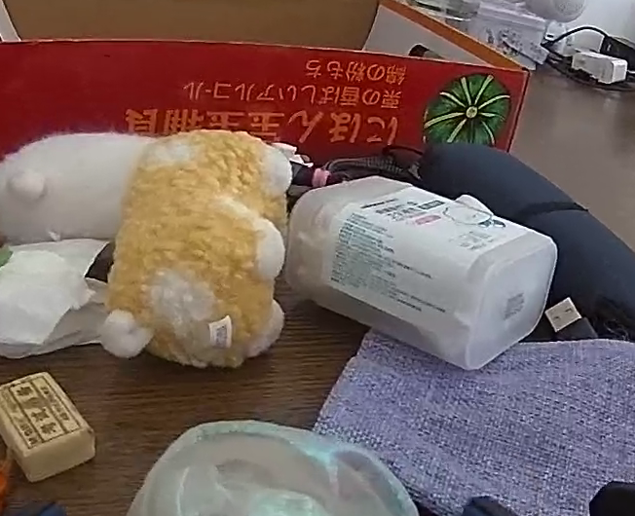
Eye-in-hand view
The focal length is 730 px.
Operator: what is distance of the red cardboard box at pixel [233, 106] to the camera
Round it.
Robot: roughly 15 inches
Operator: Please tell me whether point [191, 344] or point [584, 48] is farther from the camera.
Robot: point [584, 48]
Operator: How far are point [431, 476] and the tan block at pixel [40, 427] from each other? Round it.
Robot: roughly 5 inches
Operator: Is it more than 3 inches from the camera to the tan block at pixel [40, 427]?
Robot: yep
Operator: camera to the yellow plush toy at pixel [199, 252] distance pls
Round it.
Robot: roughly 9 inches
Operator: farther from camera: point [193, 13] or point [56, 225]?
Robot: point [193, 13]
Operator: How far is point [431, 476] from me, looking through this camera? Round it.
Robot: roughly 8 inches
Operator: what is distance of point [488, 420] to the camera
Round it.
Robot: roughly 9 inches
